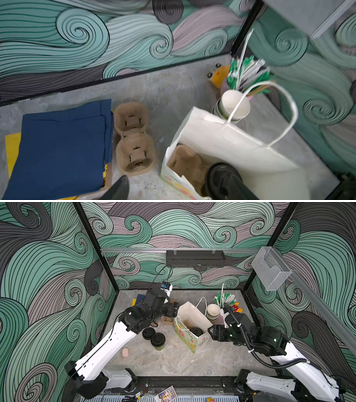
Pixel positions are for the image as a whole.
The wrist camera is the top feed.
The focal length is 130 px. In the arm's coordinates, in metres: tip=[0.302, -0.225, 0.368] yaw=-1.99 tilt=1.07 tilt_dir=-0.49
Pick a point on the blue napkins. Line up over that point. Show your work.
Blue napkins: pixel (60, 146)
Going straight down, the gripper lands at: (161, 196)
Gap right in the picture ≈ -0.285 m
Gap up in the picture ≈ 0.105 m
Picture right, in the arm's axes = (cos(yaw), sin(yaw)) = (cos(-1.99), sin(-1.99)) = (-0.407, -0.913)
Picture up, in the arm's axes = (-sin(yaw), cos(yaw)) = (0.913, -0.407)
Move = gap right * picture right + gap up * picture up = -0.285 * (-0.407, -0.913) + 0.105 * (0.913, -0.407) = (0.212, 0.217) m
Goal = tip + move = (0.302, -0.225) + (0.212, 0.217) = (0.514, -0.008) m
Length of the move = sqrt(0.212^2 + 0.217^2) = 0.303 m
Already lined up (within 0.02 m)? 0.303 >= 0.02, so no
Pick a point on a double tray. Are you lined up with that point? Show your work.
Double tray: pixel (133, 138)
Going straight down, the gripper lands at: (161, 196)
Gap right in the picture ≈ -0.094 m
Gap up in the picture ≈ 0.135 m
Picture right, in the arm's axes = (cos(yaw), sin(yaw)) = (cos(-1.99), sin(-1.99)) = (-0.407, -0.913)
Picture up, in the arm's axes = (-sin(yaw), cos(yaw)) = (0.913, -0.407)
Move = gap right * picture right + gap up * picture up = -0.094 * (-0.407, -0.913) + 0.135 * (0.913, -0.407) = (0.162, 0.031) m
Goal = tip + move = (0.302, -0.225) + (0.162, 0.031) = (0.464, -0.194) m
Length of the move = sqrt(0.162^2 + 0.031^2) = 0.165 m
Lined up (within 0.02 m)? 0.165 >= 0.02, so no
